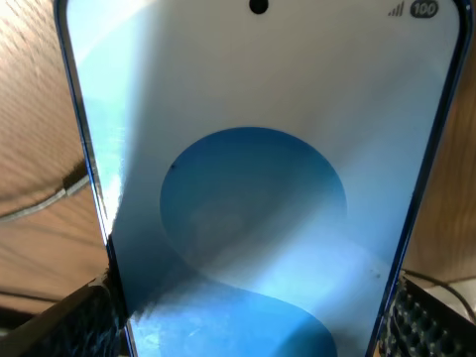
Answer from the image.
Input: From the tips of the fingers, how far is it to the phone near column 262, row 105?
[A] 10 centimeters
[B] 6 centimeters
[C] 35 centimeters
[D] 19 centimeters
Output: [B] 6 centimeters
